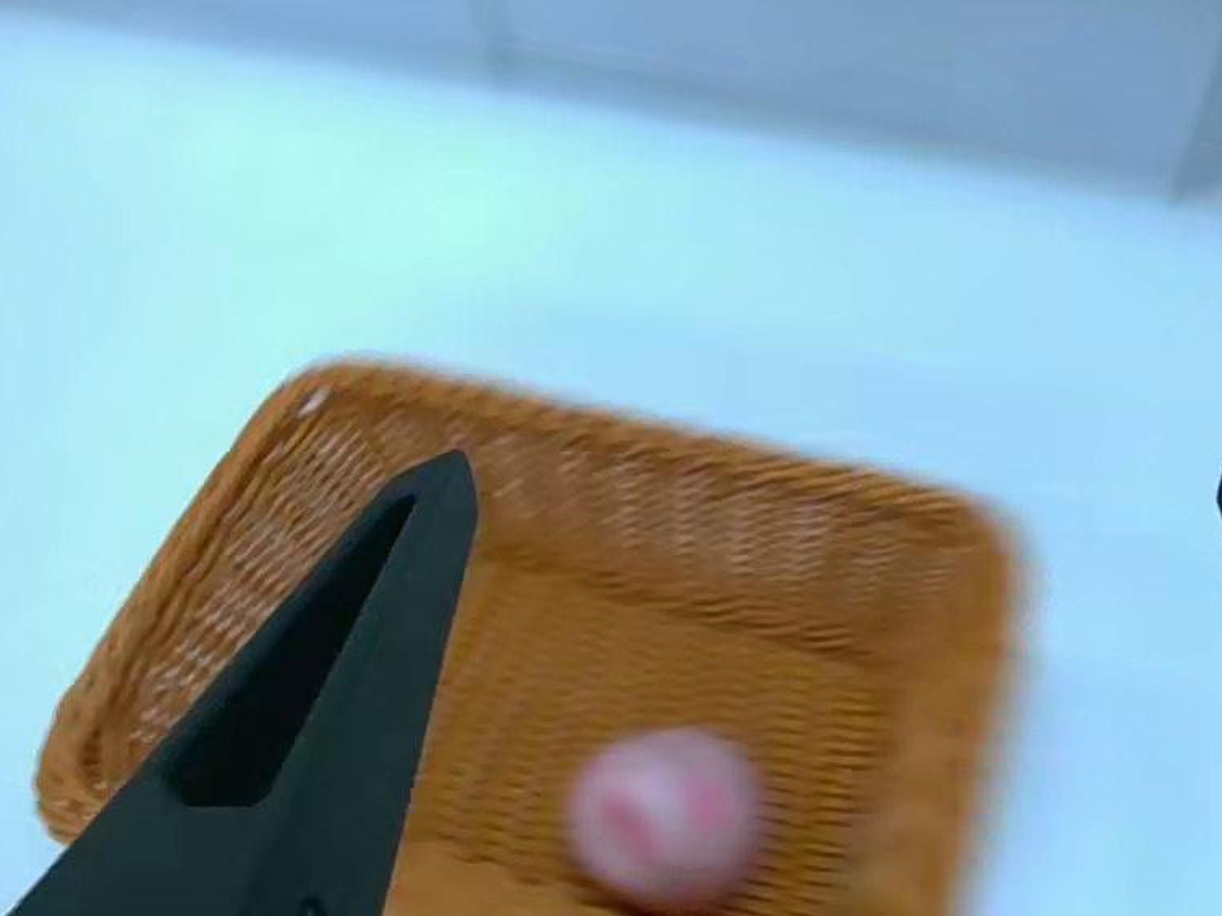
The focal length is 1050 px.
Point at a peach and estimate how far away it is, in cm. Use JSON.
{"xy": [664, 816], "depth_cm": 33.1}
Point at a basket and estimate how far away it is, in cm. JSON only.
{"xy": [552, 695], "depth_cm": 40.5}
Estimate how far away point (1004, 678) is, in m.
0.32
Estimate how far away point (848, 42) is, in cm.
50.5
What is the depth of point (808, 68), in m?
0.53
